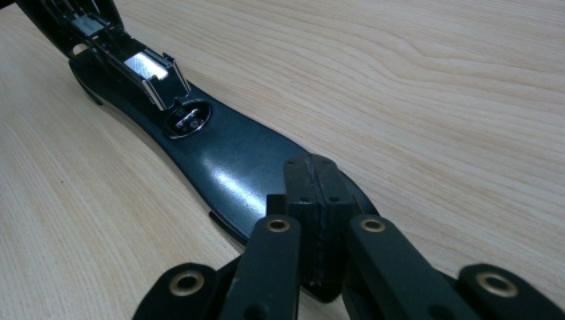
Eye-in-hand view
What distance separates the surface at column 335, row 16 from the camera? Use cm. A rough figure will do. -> 22 centimeters
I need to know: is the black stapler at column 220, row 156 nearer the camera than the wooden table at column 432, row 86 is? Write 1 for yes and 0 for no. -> 1
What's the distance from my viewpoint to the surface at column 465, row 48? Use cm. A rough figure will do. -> 17 centimeters
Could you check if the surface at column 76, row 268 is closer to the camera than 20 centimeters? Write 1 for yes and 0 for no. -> 1
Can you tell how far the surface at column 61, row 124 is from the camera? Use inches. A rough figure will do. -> 8 inches
